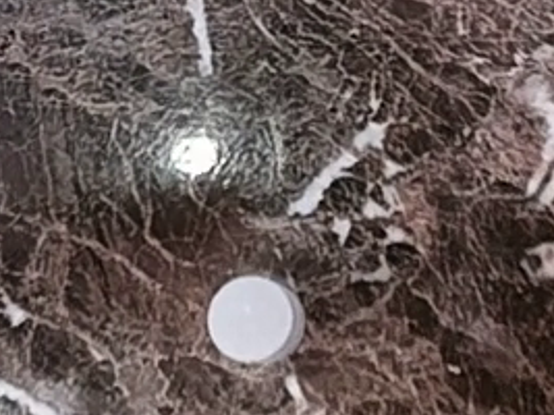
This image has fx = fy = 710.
**depth of the spot at x=11, y=339
Measure in centimeters. A rough figure will do.**
22 centimeters

**Camera-to-spot at x=133, y=57 range in centimeters? A rough figure will do.**
24 centimeters

**Estimate how far from the lens the spot at x=25, y=25 is. Measure in centimeters. A rough figure will do.**
25 centimeters

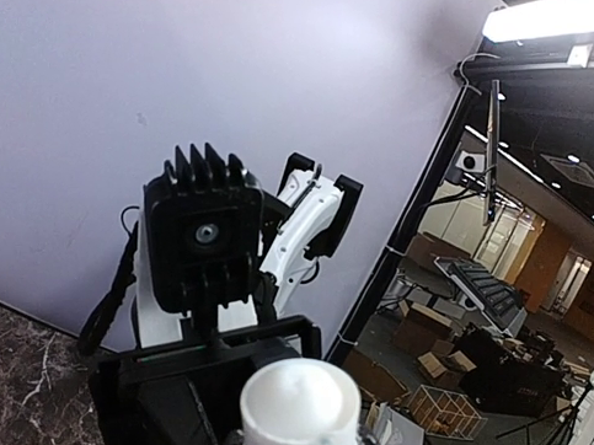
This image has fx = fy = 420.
**depth of the spot at x=586, y=305
Measure in centimeters. A rough figure will do.**
471 centimeters

**Camera-to-spot at x=378, y=421 range in centimeters? A rough figure will do.**
82 centimeters

**Estimate how far from the lens the spot at x=567, y=282 is. Measure in centimeters. A rough figure will do.**
471 centimeters

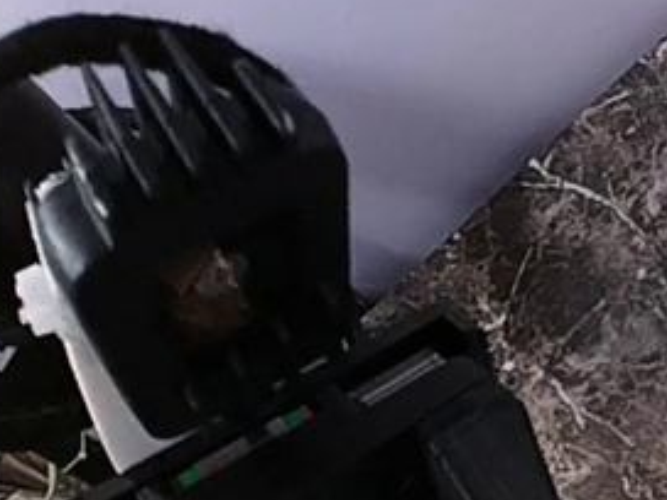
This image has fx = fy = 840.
**depth of the spot at x=145, y=287
Measure in centimeters. A rough figure will do.**
10 centimeters

**Camera-to-spot at x=400, y=405 range in centimeters? A rough figure will do.**
15 centimeters

**Estimate how far from the lens the spot at x=430, y=481 is. Measure in centimeters. A rough figure will do.**
15 centimeters

